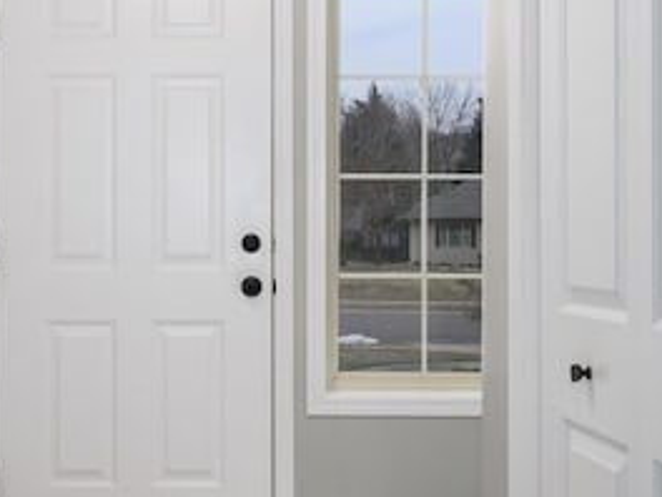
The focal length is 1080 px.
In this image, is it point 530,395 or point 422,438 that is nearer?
point 530,395

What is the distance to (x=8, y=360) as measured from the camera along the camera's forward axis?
140 inches

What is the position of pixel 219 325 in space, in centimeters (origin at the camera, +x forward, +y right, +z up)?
(363, -38, -26)

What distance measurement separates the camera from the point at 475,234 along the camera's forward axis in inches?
149

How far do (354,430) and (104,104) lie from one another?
138cm

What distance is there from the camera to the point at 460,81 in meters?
3.77

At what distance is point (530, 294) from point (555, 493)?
0.36 meters

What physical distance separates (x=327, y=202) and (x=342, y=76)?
1.46 feet

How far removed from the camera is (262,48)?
3.62 metres

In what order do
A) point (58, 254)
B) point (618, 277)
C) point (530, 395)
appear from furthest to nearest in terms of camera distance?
point (58, 254) → point (530, 395) → point (618, 277)

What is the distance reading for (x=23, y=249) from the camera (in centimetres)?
357

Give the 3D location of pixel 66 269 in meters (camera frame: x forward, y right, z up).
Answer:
(3.59, -0.89, -0.07)

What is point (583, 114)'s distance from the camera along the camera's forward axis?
184 cm

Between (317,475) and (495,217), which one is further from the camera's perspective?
(317,475)

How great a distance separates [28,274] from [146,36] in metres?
0.90

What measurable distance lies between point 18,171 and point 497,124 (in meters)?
1.93

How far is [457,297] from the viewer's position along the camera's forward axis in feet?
12.4

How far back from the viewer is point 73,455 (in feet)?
11.8

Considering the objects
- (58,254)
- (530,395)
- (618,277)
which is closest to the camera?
(618,277)

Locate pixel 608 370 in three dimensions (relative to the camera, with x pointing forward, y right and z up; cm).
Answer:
(175, 43, -19)

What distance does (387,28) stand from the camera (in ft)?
12.4

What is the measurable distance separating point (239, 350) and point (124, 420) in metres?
0.45

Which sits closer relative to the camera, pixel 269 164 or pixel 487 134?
pixel 487 134
